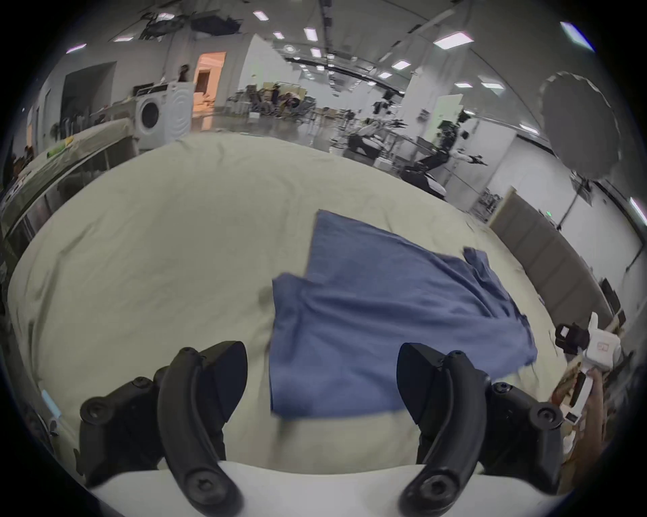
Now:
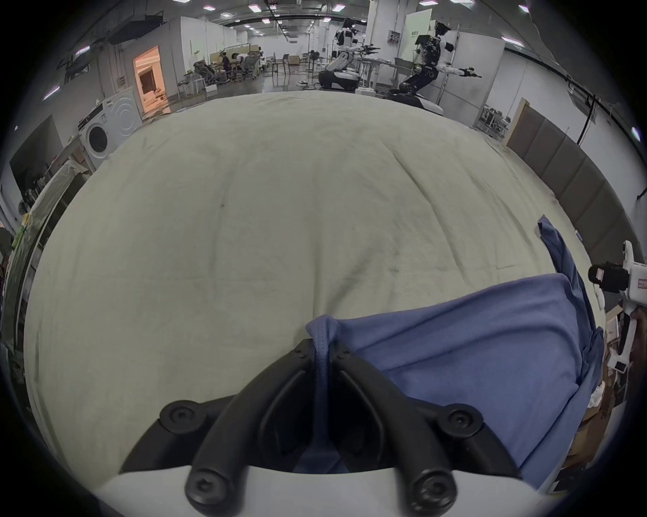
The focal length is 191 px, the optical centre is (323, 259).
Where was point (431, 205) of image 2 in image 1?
[396, 243]
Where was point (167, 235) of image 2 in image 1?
[267, 215]
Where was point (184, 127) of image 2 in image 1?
[255, 154]
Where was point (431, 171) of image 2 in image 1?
[404, 229]
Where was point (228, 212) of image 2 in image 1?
[301, 217]
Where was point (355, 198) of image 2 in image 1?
[359, 230]
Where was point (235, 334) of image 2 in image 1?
[305, 257]
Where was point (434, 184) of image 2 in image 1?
[403, 236]
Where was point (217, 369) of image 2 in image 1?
[295, 266]
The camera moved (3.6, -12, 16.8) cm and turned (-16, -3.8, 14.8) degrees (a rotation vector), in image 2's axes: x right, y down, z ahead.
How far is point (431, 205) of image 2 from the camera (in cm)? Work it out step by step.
Match in image 1: (396, 243)
Lens distortion: too large to triangulate
Depth ≈ 18.6 cm
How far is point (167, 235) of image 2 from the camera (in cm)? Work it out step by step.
Match in image 1: (267, 215)
Lens distortion: too large to triangulate
Depth ≈ 13.9 cm
